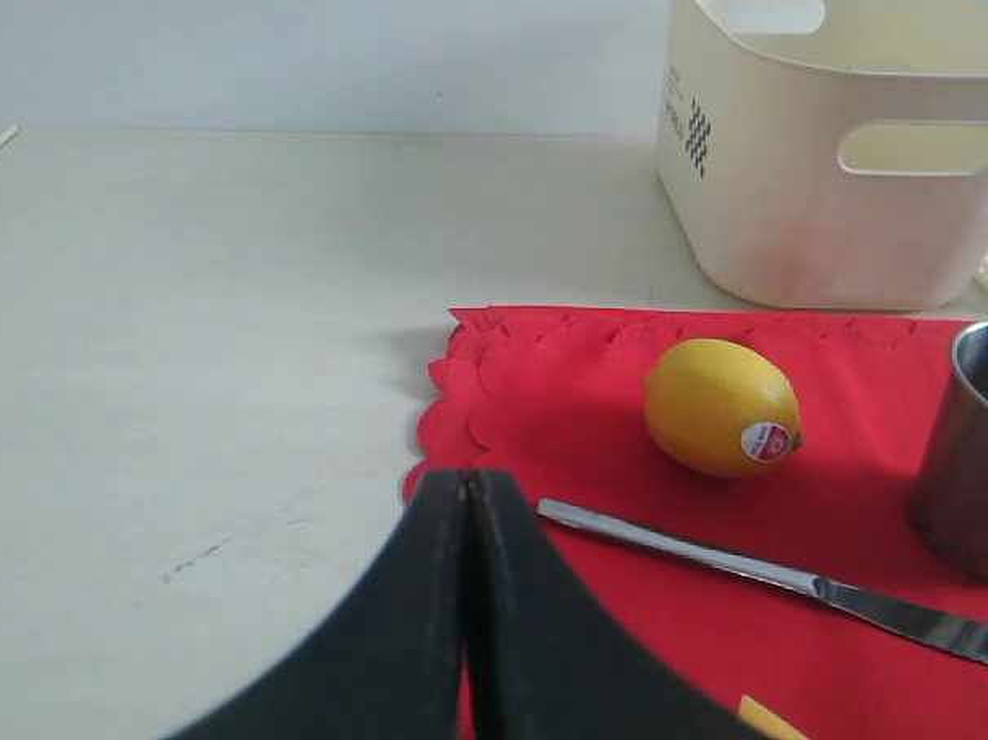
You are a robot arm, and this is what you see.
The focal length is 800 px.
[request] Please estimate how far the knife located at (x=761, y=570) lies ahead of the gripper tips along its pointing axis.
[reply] 153 mm.
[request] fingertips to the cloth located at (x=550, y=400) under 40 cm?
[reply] Yes.
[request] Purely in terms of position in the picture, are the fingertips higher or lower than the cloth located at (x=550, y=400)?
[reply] Lower.
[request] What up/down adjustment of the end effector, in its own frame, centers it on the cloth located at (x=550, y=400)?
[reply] Down: 107 mm.
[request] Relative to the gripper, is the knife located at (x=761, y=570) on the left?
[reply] No.
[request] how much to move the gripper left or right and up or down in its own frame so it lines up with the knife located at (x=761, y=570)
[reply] Right: 111 mm, then down: 128 mm.
